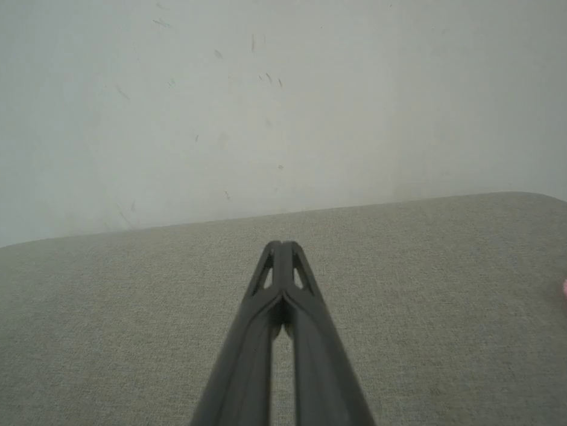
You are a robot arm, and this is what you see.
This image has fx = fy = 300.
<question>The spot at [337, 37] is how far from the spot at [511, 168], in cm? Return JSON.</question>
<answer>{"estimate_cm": 39.5}</answer>
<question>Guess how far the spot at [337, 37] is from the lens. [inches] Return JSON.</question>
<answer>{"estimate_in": 19.3}</answer>
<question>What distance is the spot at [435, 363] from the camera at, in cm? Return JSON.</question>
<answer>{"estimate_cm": 20.5}</answer>
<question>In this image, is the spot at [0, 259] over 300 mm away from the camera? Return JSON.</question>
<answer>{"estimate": true}</answer>
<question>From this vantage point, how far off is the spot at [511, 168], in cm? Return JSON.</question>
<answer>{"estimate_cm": 54.4}</answer>
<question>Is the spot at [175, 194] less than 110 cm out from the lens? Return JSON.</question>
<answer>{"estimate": true}</answer>
